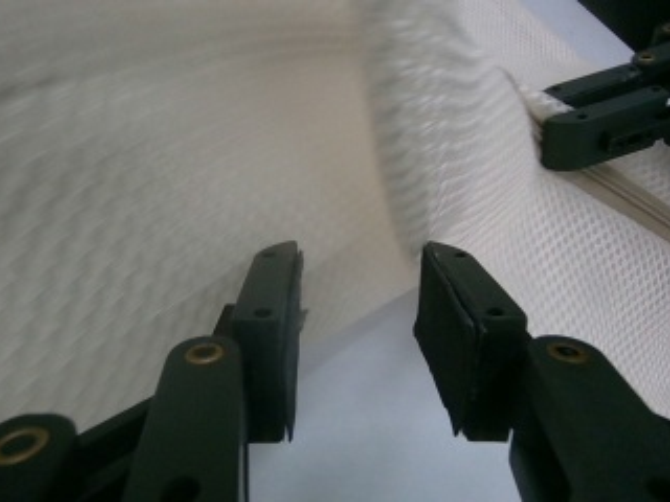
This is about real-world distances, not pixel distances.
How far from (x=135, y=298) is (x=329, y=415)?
2.94 inches

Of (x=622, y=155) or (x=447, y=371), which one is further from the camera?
(x=622, y=155)

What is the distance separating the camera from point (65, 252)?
111 mm

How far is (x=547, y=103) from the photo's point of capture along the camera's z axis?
0.178 m

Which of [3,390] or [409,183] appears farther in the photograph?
[409,183]

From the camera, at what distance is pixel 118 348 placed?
11.0 cm

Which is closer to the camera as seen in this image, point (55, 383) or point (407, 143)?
point (55, 383)

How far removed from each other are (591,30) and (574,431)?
48.1cm

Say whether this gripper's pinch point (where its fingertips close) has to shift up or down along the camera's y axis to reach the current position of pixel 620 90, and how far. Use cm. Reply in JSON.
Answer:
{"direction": "up", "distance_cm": 6.9}

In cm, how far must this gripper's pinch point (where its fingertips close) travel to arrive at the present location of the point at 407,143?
5.4

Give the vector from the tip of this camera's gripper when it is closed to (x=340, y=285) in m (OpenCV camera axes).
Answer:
(-0.003, 0.004, 0.044)

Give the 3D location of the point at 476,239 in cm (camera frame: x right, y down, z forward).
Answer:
(5.1, -0.4, 16.8)

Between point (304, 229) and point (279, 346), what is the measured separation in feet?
0.283

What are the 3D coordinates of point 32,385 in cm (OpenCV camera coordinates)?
(-6.6, 3.0, 9.6)

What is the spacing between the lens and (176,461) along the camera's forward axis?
0.161ft

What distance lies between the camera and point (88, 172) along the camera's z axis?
0.410 feet

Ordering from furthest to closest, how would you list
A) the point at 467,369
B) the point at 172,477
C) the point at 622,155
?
the point at 622,155
the point at 467,369
the point at 172,477

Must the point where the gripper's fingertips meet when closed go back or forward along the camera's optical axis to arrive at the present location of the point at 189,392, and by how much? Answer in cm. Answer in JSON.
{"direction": "back", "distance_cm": 5.4}

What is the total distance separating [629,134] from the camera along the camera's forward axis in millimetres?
164

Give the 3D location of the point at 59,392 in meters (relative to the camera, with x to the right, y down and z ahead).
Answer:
(-0.061, 0.031, 0.098)

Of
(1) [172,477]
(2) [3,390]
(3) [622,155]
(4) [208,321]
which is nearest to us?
(1) [172,477]

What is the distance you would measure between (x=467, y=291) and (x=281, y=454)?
9.1cm

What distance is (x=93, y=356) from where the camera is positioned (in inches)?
4.15

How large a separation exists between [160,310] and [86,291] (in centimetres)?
1.9

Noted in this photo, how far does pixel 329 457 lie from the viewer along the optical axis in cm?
14.6

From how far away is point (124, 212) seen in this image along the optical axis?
0.126 meters

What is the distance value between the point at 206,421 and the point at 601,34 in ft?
1.666
